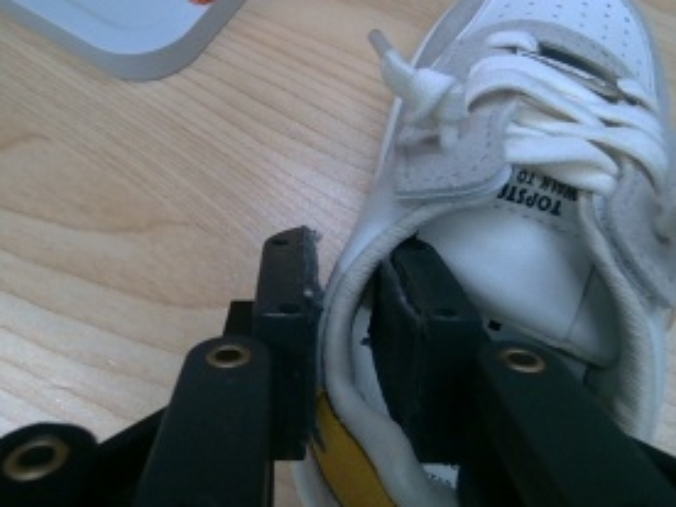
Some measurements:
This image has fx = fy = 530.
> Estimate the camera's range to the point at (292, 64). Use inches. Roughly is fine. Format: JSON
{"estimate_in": 7}
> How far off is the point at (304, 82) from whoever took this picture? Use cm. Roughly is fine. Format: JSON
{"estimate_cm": 17}
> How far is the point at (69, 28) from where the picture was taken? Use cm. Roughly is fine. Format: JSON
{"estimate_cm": 15}
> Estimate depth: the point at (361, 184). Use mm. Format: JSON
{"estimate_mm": 158}
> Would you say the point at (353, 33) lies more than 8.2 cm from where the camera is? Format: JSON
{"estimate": true}
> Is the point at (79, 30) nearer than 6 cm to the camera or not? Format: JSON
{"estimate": false}
